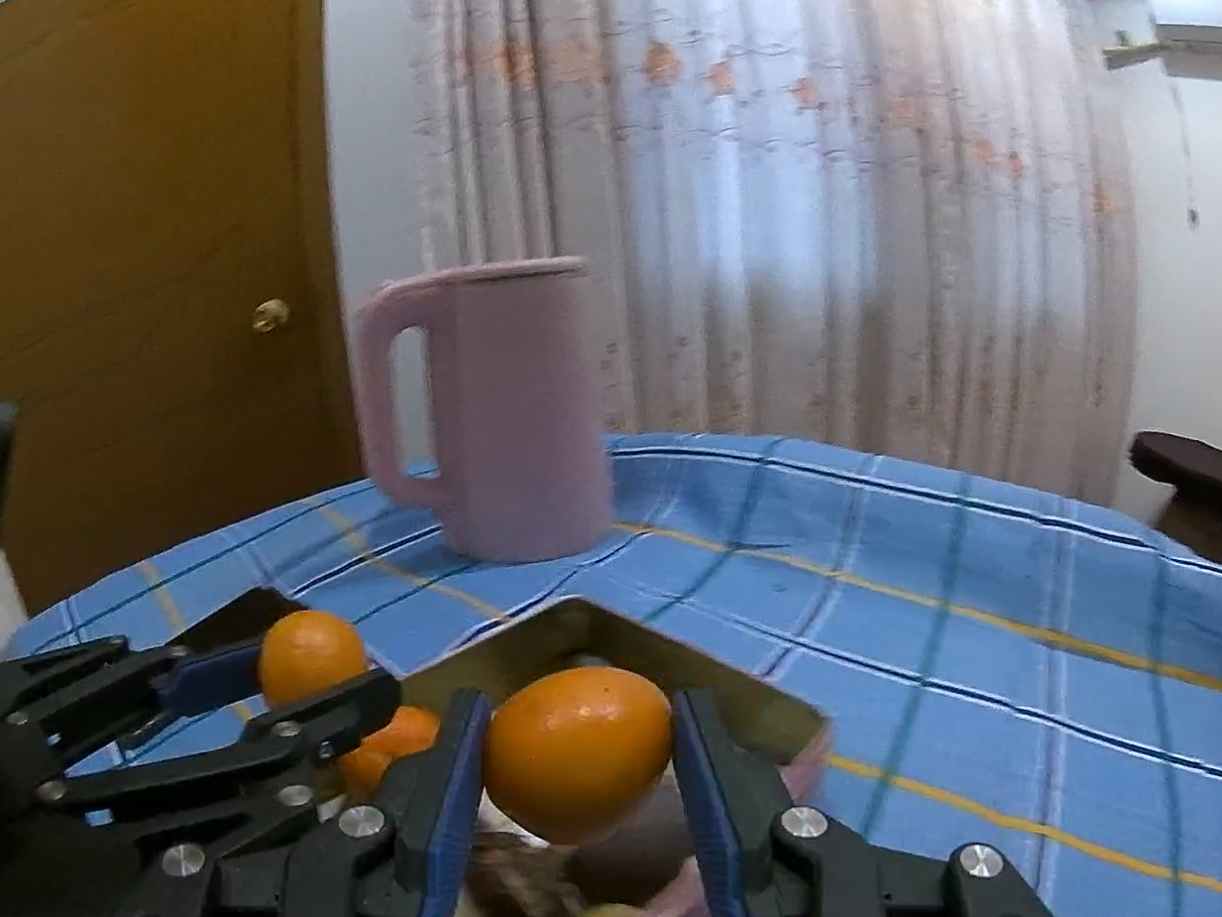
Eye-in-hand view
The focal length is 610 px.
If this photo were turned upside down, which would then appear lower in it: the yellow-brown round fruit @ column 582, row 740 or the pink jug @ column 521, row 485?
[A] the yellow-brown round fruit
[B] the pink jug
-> [B]
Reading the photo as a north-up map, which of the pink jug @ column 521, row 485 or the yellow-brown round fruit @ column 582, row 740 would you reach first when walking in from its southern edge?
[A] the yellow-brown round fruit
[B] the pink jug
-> [A]
